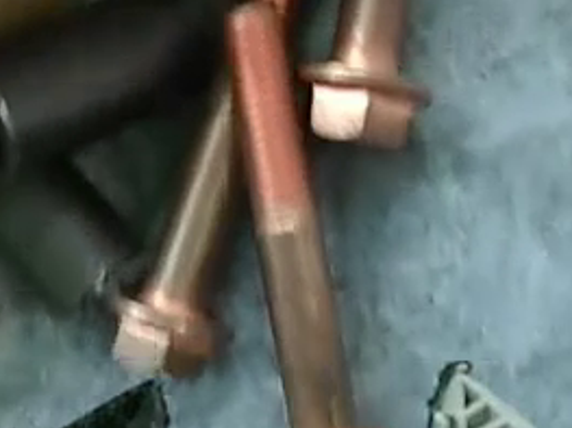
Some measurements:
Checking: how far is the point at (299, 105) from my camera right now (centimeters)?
Roughly 15.4 centimeters
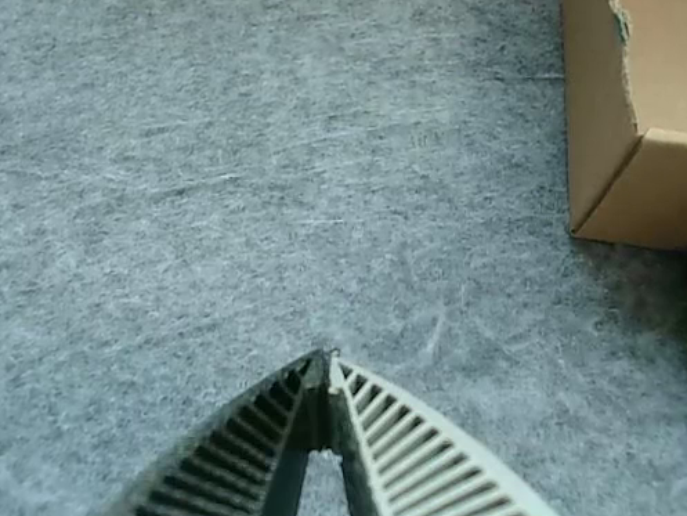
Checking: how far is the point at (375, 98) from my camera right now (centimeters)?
Roughly 22.9 centimeters
